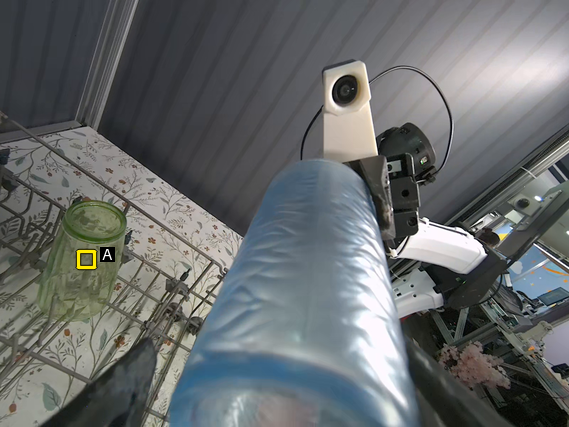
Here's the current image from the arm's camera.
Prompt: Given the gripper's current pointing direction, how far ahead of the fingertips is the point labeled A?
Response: About 15.4 cm.

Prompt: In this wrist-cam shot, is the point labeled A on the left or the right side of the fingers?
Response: Left.

